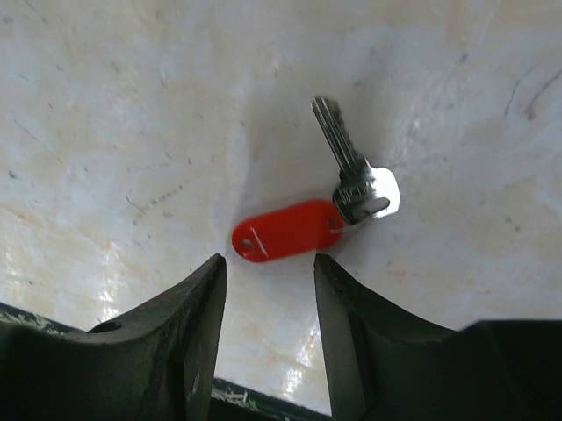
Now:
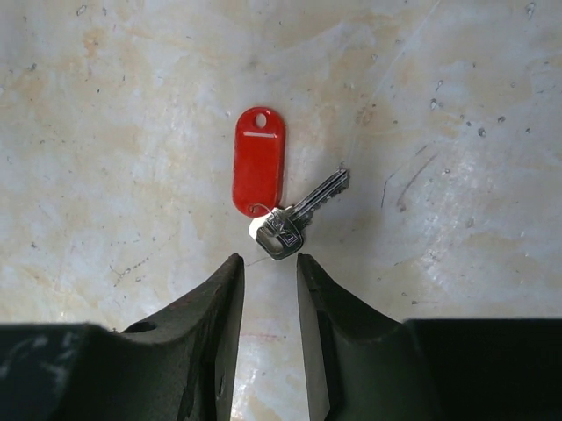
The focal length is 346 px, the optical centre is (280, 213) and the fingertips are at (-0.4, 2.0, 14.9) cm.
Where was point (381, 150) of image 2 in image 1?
[521, 36]
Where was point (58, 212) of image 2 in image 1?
[45, 128]
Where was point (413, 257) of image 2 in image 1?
[529, 176]
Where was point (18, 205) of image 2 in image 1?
out of view
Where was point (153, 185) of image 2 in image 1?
[190, 87]
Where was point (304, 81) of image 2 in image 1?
out of view
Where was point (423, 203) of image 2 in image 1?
[559, 110]
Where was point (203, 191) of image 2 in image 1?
[265, 94]
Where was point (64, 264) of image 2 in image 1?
[60, 198]
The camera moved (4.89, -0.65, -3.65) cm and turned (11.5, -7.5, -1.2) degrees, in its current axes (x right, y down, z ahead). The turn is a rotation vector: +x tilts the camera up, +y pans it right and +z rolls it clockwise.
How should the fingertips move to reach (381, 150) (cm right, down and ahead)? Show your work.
Same point in image 1: (521, 36)
Lens distortion: small
Corrected for the turn = (521, 36) rotated by (-11.5, 7.5, 1.2) degrees = (575, 109)
Parallax in x = 575 − 381 = 194 px
Pixels from centre = 575 − 280 = 295 px
Depth = (focal length × move right − pixels from centre × move ahead) / parallax = (346 × 4.89 − 295 × (-3.65)) / 194 = (1691.94 − (-1076.75)) / 194 = 2768.69 / 194 = 14.3 cm
Right of the camera = (x − centre x) × depth / focal length = (381 − 280) × 14.3 / 346 = 4.2 cm
Down from the camera = (y − centre y) × depth / focal length = (150 − 213) × 14.3 / 346 = -2.6 cm
Offset = (right, down, depth) − fingertips = (4.2, -2.6, 14.3) − (-0.4, 2.0, 14.9) = (4.6, -4.6, -0.6) cm
Would closing now pinch that exact spot? no
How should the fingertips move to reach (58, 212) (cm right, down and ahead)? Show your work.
Same point in image 1: (45, 128)
Lens distortion: small
Corrected for the turn = (45, 128) rotated by (-11.5, 7.5, 1.2) degrees = (112, 199)
Parallax in x = 112 − 58 = 54 px
Pixels from centre = 112 − 280 = -168 px
Depth = (focal length × move right − pixels from centre × move ahead) / parallax = (346 × 4.89 − (-168) × (-3.65)) / 54 = (1691.94 − 613.2) / 54 = 1078.74 / 54 = 20.0 cm
Right of the camera ≈ -13.1 cm
Down from the camera ≈ 0.0 cm
Offset = (right, down, depth) − fingertips = (-13.1, 0.0, 20.0) − (-0.4, 2.0, 14.9) = (-12.7, -2.0, 5.1) cm
Would closing now pinch that exact spot? no
